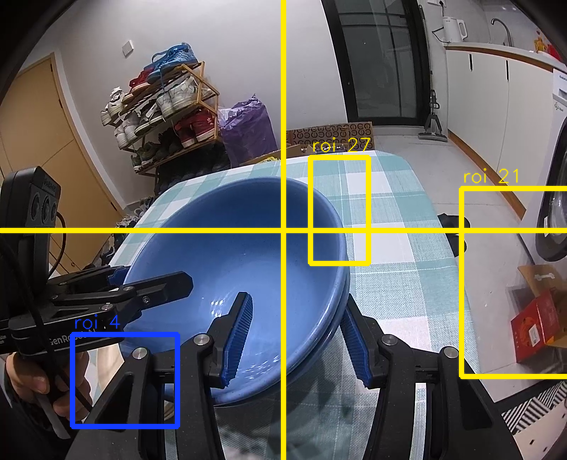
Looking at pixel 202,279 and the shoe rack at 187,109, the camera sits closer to pixel 202,279.
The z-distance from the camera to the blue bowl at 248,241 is 19.3 cm.
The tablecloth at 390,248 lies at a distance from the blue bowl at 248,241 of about 17.7 cm.
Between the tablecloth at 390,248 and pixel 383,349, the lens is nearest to pixel 383,349.
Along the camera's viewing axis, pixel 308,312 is 14.2 cm out.
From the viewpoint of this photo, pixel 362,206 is 32.6 cm away.
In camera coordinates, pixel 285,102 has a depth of 97.5 cm.
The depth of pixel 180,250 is 18.1 cm.
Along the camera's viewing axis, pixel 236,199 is 18.2 cm out.
